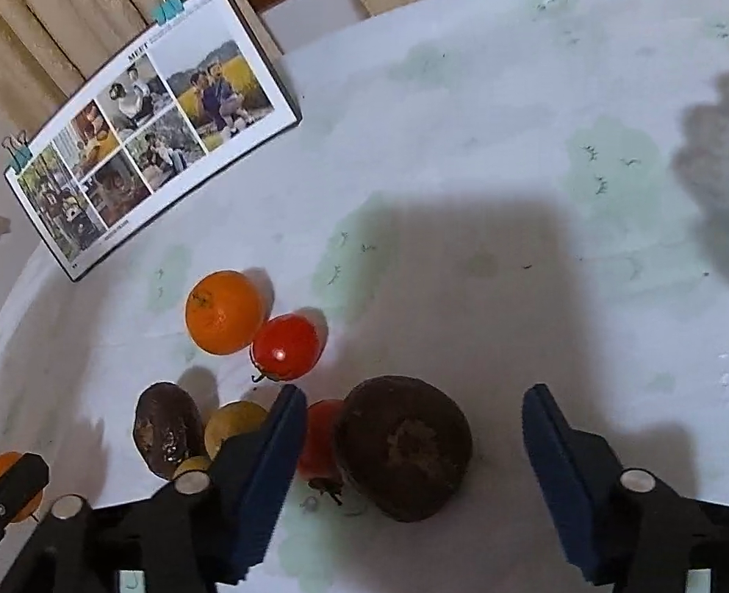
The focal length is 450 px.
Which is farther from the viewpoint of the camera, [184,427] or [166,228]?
[166,228]

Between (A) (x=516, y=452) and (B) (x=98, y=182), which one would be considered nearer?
(A) (x=516, y=452)

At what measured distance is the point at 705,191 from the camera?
13.5 centimetres

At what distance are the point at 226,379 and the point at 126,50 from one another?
0.296m

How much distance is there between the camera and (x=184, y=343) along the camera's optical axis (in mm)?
237

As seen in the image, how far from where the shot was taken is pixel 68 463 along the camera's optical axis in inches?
9.12

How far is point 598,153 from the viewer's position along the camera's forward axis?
17.4cm

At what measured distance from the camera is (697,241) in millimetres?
127

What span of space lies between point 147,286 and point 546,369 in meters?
0.277

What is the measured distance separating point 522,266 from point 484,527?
94 millimetres

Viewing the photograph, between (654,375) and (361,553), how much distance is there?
105 mm

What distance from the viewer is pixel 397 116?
0.891ft

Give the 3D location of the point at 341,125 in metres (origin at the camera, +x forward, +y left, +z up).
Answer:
(0.300, 0.018, 0.119)

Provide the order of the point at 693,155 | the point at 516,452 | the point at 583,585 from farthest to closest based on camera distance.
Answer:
1. the point at 693,155
2. the point at 516,452
3. the point at 583,585

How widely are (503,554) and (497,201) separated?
5.50 inches

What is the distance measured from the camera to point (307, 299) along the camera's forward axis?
208 millimetres

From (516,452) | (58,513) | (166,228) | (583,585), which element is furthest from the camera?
(166,228)

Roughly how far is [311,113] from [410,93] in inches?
3.67

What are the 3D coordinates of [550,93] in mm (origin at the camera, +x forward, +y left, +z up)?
(213, -100, 111)

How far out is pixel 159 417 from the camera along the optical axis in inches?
6.71

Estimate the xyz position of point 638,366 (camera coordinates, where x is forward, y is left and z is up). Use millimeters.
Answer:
(117, -82, -22)

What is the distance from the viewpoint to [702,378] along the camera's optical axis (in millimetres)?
103

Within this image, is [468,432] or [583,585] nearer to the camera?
[583,585]
